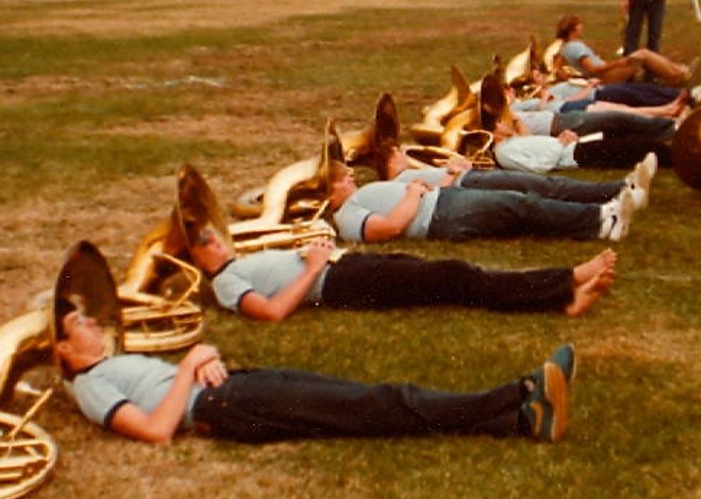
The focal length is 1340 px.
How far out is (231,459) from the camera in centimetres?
511

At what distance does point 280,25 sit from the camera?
25.6 metres

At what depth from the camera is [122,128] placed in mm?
13061

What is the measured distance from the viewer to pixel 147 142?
12.1 m

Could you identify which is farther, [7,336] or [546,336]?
[546,336]

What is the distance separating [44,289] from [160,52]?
44.8 feet

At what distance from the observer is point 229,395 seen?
5.20 meters

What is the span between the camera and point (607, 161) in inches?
402

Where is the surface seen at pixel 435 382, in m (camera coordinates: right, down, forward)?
(0.37, 0.57, 5.80)

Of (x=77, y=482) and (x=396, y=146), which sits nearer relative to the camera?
(x=77, y=482)

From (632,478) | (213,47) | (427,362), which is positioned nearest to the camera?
(632,478)

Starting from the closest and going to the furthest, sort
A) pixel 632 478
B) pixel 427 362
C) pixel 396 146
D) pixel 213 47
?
pixel 632 478, pixel 427 362, pixel 396 146, pixel 213 47

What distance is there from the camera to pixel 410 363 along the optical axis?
6022 millimetres

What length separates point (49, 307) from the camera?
5475 millimetres

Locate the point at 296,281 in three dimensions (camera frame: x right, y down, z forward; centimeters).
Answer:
(-26, 15, 647)

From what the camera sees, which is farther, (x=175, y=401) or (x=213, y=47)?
(x=213, y=47)

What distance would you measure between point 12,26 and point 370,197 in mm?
19477

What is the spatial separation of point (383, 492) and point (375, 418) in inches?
16.5

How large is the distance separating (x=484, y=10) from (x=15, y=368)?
2516cm

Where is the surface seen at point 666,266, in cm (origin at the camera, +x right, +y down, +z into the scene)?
(183, 10, 770)

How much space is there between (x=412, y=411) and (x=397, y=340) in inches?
48.6

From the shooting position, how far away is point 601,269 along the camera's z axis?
6.60 metres

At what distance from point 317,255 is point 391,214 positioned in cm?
133
